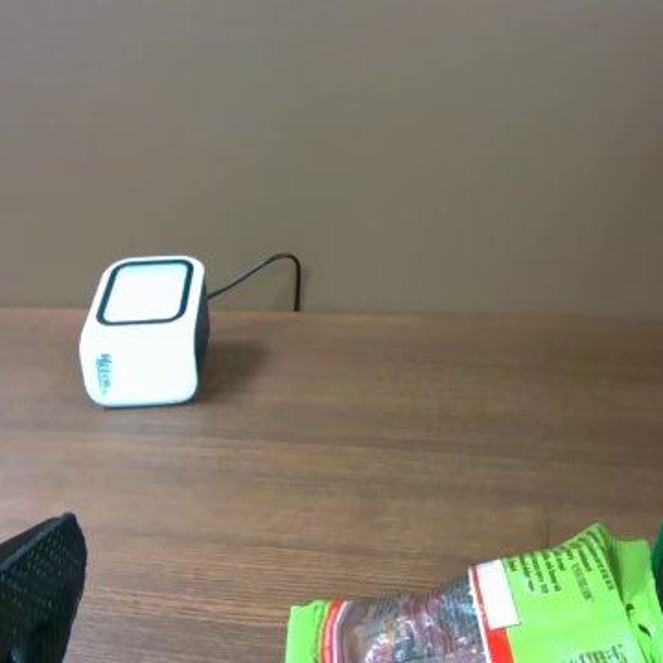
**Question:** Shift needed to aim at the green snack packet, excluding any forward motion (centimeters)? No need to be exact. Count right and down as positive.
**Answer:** 7, 12

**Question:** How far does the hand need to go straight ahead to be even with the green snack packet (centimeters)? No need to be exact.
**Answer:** 9

